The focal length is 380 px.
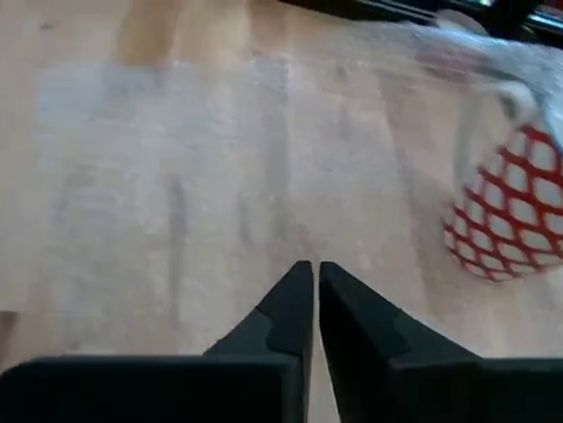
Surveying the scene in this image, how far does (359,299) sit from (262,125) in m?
0.225

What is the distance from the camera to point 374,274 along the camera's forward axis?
24.6 centimetres

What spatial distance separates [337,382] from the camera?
86 mm

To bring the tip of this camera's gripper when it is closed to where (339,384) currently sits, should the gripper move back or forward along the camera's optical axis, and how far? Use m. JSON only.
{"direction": "back", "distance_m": 0.026}

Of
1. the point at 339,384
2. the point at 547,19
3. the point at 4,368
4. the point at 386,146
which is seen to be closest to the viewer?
the point at 339,384

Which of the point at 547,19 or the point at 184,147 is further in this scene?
the point at 547,19

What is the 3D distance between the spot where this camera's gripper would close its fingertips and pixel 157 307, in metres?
0.121

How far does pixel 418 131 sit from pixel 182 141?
20.3 cm

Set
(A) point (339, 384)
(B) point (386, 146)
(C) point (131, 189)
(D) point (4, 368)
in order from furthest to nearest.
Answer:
(B) point (386, 146), (C) point (131, 189), (D) point (4, 368), (A) point (339, 384)

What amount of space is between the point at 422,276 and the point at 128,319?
0.606ft

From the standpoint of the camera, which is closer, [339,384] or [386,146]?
[339,384]

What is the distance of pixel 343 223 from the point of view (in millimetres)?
260

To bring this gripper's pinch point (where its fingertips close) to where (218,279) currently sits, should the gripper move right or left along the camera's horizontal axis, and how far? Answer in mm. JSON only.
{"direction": "left", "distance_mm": 47}

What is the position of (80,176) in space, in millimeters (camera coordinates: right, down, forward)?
(-119, -20, 225)

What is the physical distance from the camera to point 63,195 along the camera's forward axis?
216 mm

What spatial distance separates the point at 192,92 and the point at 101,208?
0.115m

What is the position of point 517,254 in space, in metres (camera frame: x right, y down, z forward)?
(0.145, 0.026, 0.230)

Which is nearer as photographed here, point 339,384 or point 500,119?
point 339,384

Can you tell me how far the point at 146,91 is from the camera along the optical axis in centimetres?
27.2

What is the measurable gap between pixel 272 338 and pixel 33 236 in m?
0.189

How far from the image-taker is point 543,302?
10.68 inches

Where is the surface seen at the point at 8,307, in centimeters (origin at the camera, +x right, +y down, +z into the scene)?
(-13.0, 4.6, 18.0)

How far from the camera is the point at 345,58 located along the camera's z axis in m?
0.359

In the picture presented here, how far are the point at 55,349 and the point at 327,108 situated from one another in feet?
0.822

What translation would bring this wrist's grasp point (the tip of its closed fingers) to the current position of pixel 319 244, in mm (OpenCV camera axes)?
(14, 1, 137)

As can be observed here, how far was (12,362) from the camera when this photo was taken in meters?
0.170

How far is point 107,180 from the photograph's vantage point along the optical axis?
228 millimetres
